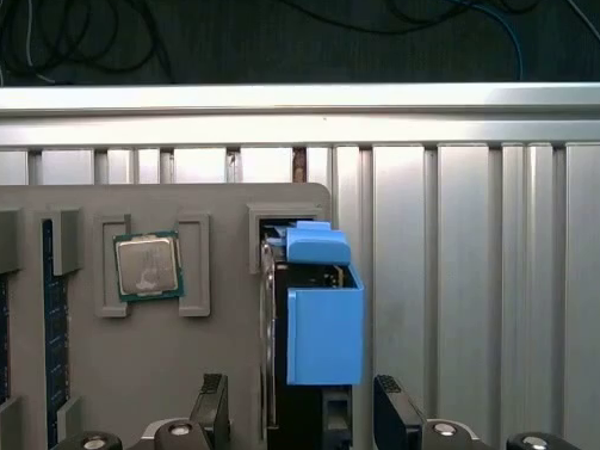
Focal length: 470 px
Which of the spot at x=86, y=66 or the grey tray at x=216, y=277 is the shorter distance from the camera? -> The grey tray at x=216, y=277
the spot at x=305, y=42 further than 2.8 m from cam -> No
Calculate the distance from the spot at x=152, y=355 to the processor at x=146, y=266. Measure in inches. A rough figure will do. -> Approximately 2 in
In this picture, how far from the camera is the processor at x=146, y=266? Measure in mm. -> Approximately 261 mm
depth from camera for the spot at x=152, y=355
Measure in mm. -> Approximately 276 mm
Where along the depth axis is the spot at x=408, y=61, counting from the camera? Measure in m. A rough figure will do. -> Approximately 1.14 m
